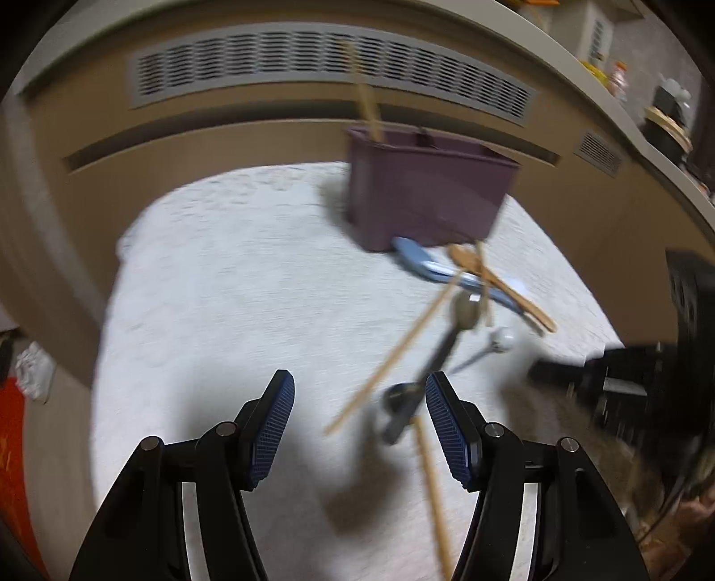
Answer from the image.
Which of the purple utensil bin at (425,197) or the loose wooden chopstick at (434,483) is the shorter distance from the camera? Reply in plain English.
Checking the purple utensil bin at (425,197) against the loose wooden chopstick at (434,483), the one with less depth is the loose wooden chopstick.

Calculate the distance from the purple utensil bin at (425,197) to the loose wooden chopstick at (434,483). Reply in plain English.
The distance separating the purple utensil bin at (425,197) and the loose wooden chopstick at (434,483) is roughly 22.2 cm.

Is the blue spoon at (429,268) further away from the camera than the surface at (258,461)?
yes

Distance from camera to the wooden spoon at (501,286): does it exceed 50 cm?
no

